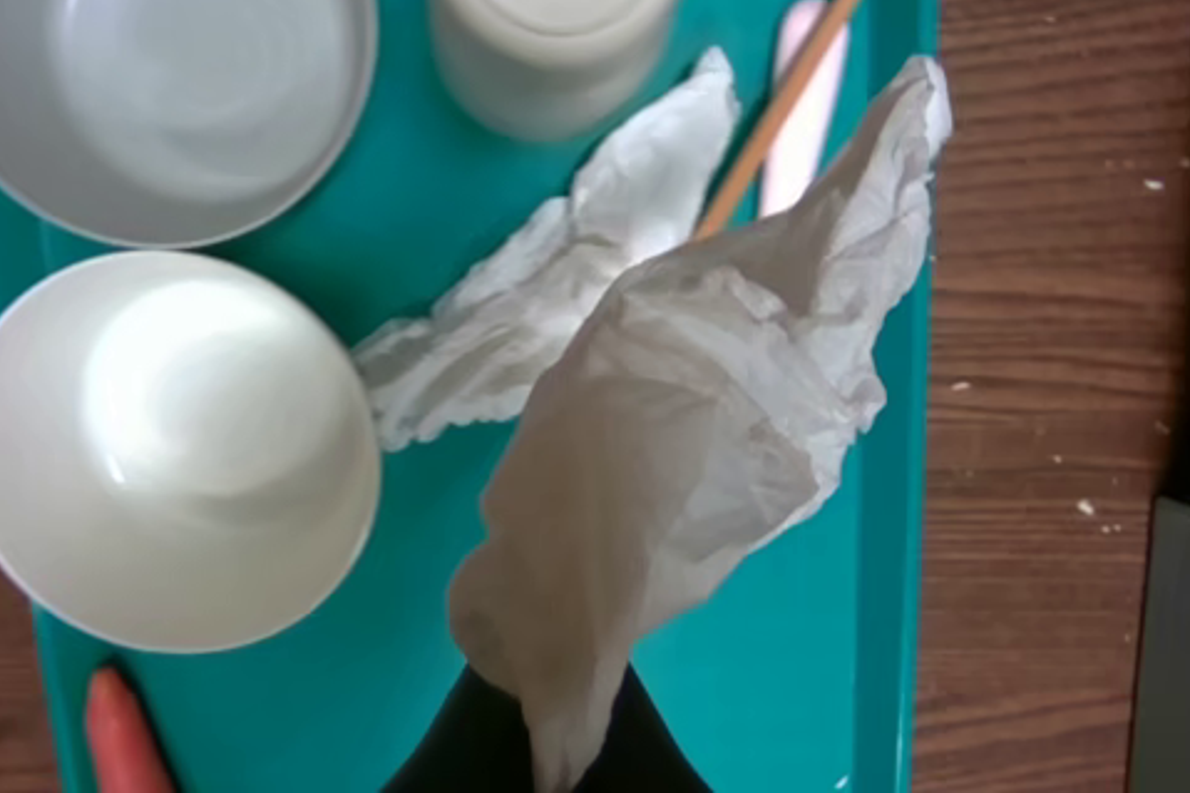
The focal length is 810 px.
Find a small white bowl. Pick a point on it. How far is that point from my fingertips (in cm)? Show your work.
Where the fingertips would meet: at (545, 633), depth ≈ 9.5 cm
Small white bowl: at (165, 446), depth ≈ 26.9 cm
Forward = object depth - fingertip depth = 26.9 - 9.5 = 17.4 cm
Right of the fingertips ≈ -12.9 cm
Down from the fingertips ≈ -0.1 cm
Distance = √(forward² + right² + down²) = √(17.4² + (-12.9)² + (-0.1)²) = 21.7 cm
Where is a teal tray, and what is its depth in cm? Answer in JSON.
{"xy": [778, 669], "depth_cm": 29.8}
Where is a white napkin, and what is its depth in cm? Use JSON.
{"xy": [706, 398], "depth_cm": 8.5}
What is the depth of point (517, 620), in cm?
8.1
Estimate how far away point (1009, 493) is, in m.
0.292
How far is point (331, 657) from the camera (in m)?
0.290
